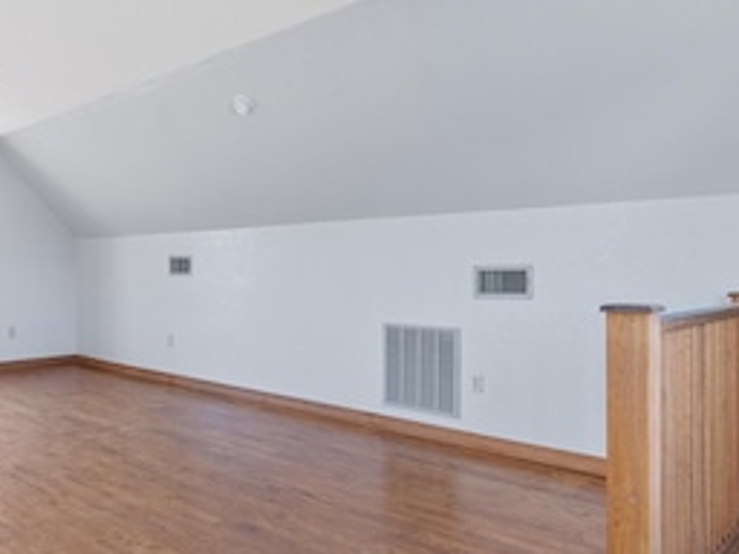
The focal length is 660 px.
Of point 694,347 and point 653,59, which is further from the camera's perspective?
point 653,59

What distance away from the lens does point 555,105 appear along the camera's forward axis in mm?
3311

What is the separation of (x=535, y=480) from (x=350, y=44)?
2.47m

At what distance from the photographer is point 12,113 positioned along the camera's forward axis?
478cm

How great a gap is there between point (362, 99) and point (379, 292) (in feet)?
4.98

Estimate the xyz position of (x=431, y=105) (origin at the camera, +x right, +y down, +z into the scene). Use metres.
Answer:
(0.27, -0.91, 3.53)

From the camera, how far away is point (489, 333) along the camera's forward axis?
166 inches

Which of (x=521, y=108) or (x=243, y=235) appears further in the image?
(x=243, y=235)

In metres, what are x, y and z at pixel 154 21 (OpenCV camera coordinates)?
(-1.10, -1.28, 3.08)

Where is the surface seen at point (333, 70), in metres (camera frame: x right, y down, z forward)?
(-0.24, -1.11, 3.49)

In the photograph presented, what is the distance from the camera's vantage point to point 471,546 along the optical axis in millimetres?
2869

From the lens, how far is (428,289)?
4.47m

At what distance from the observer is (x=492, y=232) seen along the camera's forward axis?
13.8ft

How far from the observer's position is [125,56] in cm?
354

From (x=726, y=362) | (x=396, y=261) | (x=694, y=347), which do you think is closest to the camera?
(x=694, y=347)

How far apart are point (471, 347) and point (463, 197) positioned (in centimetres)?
93

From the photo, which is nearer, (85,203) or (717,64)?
(717,64)

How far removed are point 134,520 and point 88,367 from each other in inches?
171

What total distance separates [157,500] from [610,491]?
2054mm

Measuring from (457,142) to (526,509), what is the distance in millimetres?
1886

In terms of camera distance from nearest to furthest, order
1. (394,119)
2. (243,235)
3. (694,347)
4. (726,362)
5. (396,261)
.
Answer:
(694,347)
(726,362)
(394,119)
(396,261)
(243,235)

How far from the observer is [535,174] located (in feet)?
12.4

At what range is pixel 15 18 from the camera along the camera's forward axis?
2.94 metres
